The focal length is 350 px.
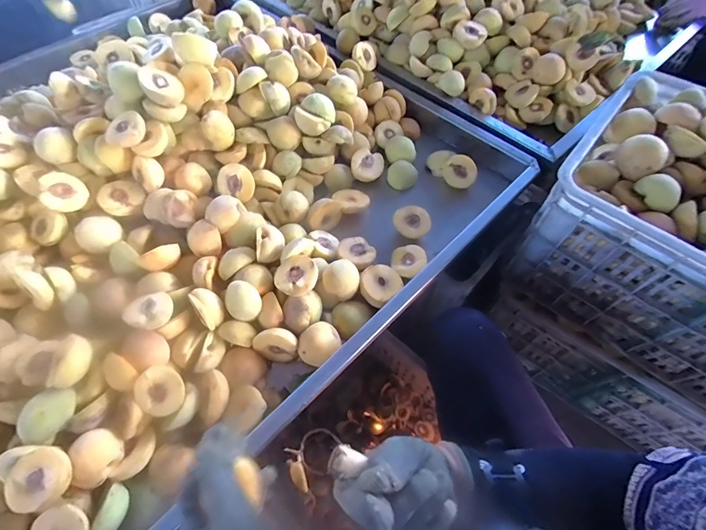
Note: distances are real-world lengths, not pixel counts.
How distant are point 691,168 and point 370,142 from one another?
0.52 meters

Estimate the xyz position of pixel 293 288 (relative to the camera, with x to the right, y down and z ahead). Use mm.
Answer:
(-83, 32, 490)

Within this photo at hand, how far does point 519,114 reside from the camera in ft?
2.46

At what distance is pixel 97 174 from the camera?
57.9 cm

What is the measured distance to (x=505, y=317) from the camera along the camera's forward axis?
2.608ft

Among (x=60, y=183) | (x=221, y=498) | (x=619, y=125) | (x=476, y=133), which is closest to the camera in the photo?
(x=221, y=498)

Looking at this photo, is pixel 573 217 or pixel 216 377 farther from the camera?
pixel 573 217

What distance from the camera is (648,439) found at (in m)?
0.74

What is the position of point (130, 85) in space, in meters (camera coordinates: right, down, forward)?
(-0.356, -0.287, 0.567)

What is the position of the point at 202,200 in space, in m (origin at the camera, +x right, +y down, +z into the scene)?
(-0.253, -0.108, 0.596)

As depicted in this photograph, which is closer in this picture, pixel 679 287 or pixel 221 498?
pixel 221 498

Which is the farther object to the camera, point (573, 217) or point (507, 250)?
point (507, 250)

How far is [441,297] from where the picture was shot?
785 mm

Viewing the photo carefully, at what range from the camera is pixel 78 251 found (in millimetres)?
547

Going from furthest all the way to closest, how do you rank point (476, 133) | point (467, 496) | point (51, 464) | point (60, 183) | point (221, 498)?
point (476, 133) → point (60, 183) → point (51, 464) → point (467, 496) → point (221, 498)

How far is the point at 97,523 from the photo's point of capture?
38.1 cm

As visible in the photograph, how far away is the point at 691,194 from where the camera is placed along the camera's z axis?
1.778 ft

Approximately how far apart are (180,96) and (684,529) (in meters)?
0.76

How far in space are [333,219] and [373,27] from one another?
1.749 ft

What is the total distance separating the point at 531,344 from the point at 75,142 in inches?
37.14

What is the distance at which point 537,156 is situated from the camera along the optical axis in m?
0.66

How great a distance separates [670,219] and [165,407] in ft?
2.36

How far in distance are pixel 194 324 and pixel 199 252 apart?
0.11m
